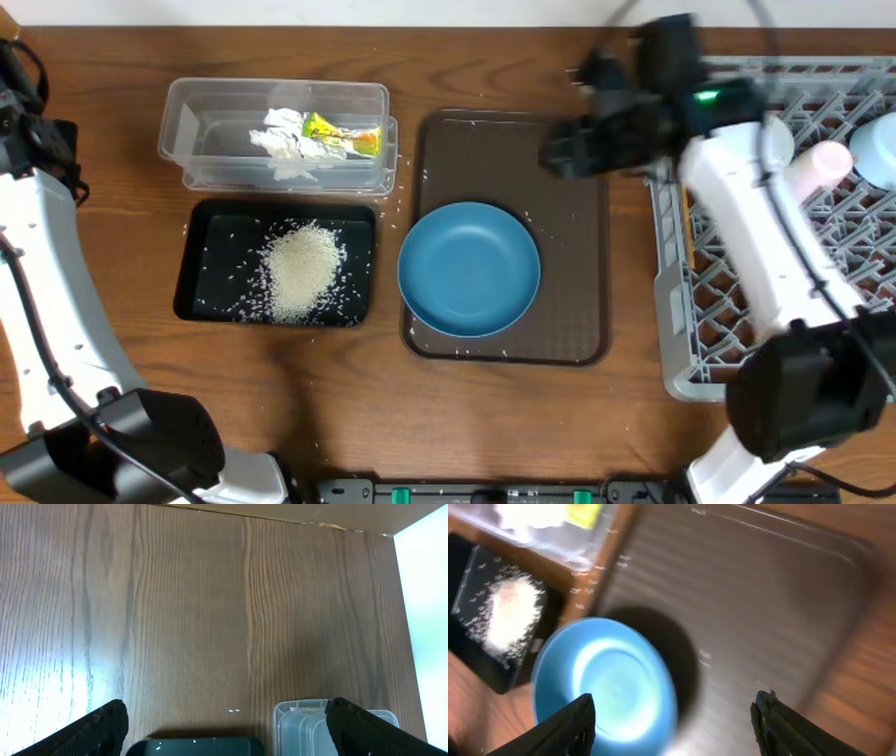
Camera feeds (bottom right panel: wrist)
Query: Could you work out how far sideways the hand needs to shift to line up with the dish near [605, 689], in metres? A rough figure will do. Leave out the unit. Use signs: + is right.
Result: -0.09
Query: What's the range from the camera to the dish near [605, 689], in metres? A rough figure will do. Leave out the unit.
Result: 0.32
